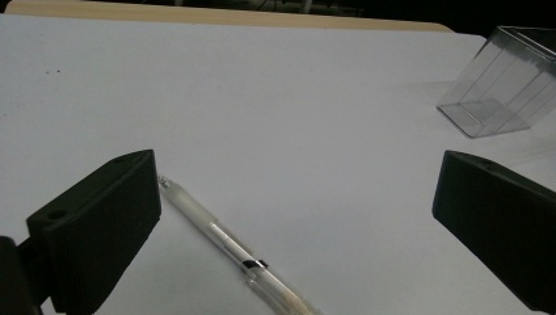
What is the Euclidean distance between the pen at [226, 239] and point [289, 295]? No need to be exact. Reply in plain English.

Best guess: 49 millimetres.

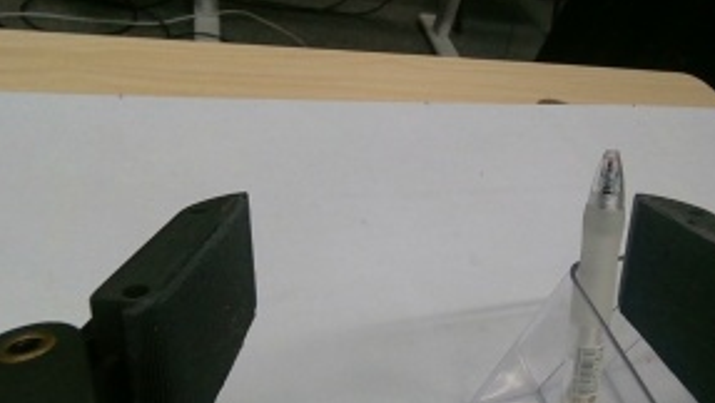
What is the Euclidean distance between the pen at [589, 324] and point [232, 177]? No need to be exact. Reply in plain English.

Best guess: 205 millimetres.

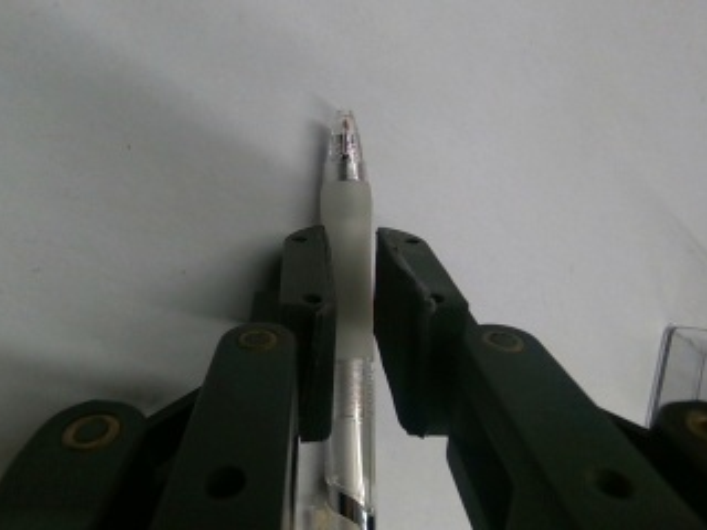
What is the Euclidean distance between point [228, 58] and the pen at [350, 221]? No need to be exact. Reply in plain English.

Best guess: 43 millimetres.

